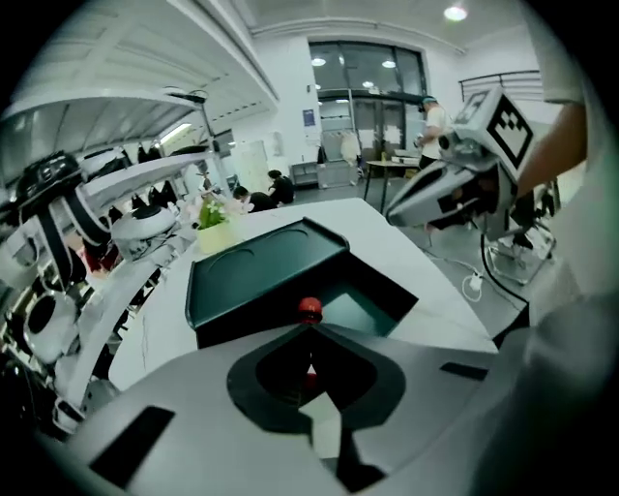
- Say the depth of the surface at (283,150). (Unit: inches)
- Its depth is about 141.4 inches.
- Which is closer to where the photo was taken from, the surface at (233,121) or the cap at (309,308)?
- Should be the cap at (309,308).
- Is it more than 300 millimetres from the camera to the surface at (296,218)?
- yes
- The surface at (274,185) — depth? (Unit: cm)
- About 295.1 centimetres from the camera.
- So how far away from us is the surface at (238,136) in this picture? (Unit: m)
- It's 3.287 metres away.
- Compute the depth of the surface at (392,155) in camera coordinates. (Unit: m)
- It's 3.833 metres away.
